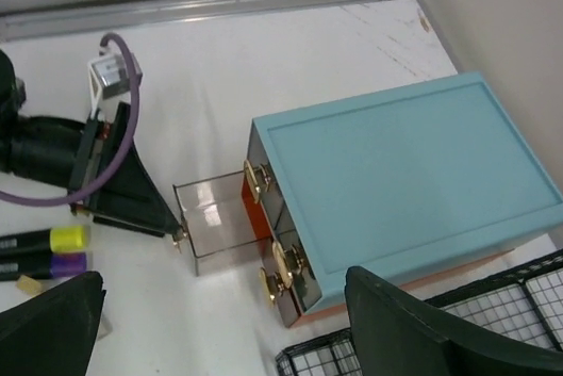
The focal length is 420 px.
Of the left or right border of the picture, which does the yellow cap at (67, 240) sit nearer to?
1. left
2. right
1

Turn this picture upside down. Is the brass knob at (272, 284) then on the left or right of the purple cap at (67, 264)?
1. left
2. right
1

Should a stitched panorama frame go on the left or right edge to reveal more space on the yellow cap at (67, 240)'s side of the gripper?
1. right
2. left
2

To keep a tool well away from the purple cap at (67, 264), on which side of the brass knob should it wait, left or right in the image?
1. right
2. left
1

